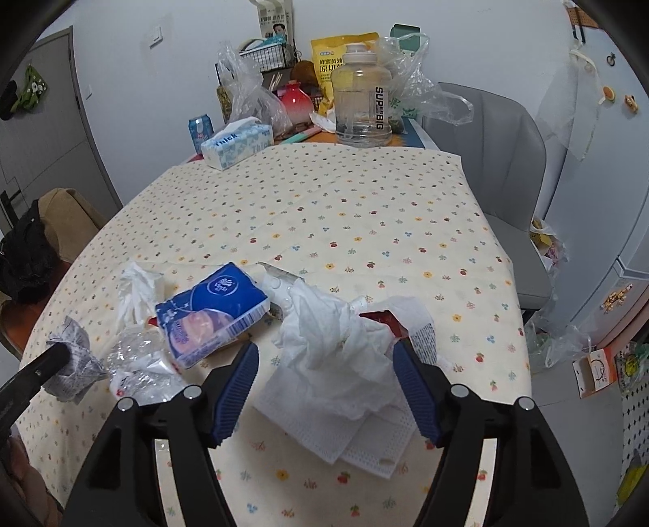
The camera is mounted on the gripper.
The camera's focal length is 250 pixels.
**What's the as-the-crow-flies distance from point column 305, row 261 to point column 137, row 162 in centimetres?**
152.7 centimeters

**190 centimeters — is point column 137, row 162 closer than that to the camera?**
Yes

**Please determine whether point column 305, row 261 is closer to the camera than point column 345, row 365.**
No

